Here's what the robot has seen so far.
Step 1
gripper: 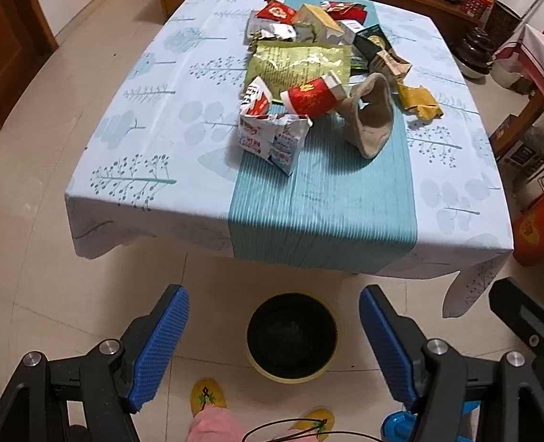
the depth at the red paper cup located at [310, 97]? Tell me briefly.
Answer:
The camera is 0.340 m from the red paper cup located at [310, 97].
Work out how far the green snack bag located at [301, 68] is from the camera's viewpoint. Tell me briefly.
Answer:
The depth is 0.388 m.
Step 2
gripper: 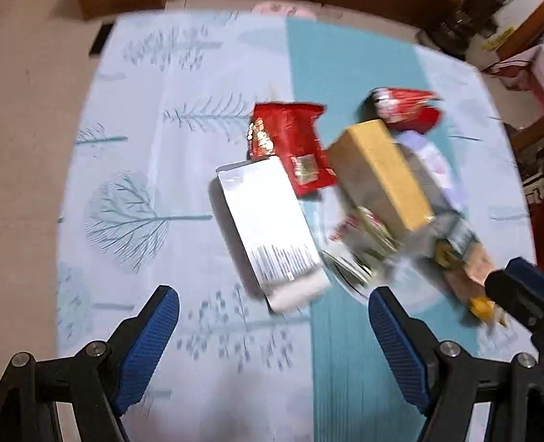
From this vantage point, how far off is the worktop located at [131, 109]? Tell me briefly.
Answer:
0.300 m from the camera.
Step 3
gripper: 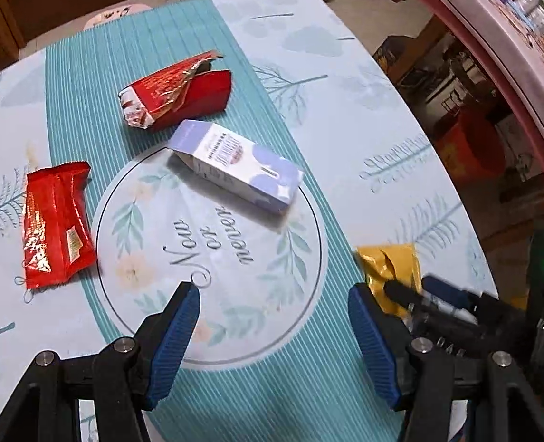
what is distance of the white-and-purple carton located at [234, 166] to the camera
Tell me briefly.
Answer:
About 0.241 m.
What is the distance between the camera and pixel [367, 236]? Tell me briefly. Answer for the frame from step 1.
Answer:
Around 0.338 m.
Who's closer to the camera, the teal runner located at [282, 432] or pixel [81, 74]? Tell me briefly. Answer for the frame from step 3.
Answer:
That would be the teal runner located at [282, 432].
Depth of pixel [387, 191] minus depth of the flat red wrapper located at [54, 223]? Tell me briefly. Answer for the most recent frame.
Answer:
Pixel [387, 191] is 0.113 m farther back.
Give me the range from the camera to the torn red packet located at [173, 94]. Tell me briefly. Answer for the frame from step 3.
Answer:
I'd estimate 0.238 m.
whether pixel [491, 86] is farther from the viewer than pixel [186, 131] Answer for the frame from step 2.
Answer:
Yes
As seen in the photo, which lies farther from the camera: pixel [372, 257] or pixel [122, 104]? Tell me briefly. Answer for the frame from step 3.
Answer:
Pixel [372, 257] sits farther back.
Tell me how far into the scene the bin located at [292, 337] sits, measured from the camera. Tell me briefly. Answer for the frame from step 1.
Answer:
Depth: 0.875 m.
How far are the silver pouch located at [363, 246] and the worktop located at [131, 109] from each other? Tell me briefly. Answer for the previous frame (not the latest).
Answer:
My estimate is 0.310 m.
